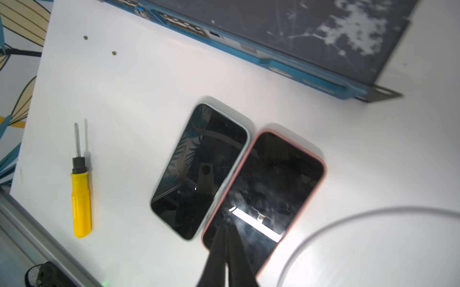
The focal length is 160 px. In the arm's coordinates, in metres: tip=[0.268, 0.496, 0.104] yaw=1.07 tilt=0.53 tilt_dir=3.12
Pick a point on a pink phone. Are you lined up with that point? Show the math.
Pink phone: pixel (277, 178)
Going straight down, the gripper lands at: (247, 192)
Offset right in the image ≈ 0.030 m
Offset up in the image ≈ 0.016 m
Image right, in the arm's axes = (cos(yaw), sin(yaw)) = (cos(1.07), sin(1.07)) = (0.480, 0.877)
Image up, in the arm's axes = (-sin(yaw), cos(yaw)) = (-0.877, 0.480)
Move = offset right × image right + offset up × image up = 0.030 × (0.480, 0.877) + 0.016 × (-0.877, 0.480) = (0.000, 0.034) m
New position = tip + move = (0.268, 0.496) + (0.000, 0.034) = (0.268, 0.530) m
Distance to move = √(0.000² + 0.034²) = 0.034 m
Lined up (within 0.02 m)? 0.034 ≥ 0.02, so no
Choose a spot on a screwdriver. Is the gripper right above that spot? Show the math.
Screwdriver: pixel (80, 189)
Going straight down, the gripper lands at: (247, 192)
Offset right in the image ≈ -0.242 m
Offset up in the image ≈ -0.016 m
Image right, in the arm's axes = (cos(yaw), sin(yaw)) = (cos(1.07), sin(1.07)) = (0.480, 0.877)
Image up, in the arm's axes = (-sin(yaw), cos(yaw)) = (-0.877, 0.480)
Move = offset right × image right + offset up × image up = -0.242 × (0.480, 0.877) + (-0.016) × (-0.877, 0.480) = (-0.102, -0.220) m
New position = tip + move = (0.268, 0.496) + (-0.102, -0.220) = (0.166, 0.276) m
Distance to move = √((-0.102)² + (-0.220)²) = 0.242 m
Lined up (within 0.02 m)? 0.242 ≥ 0.02, so no
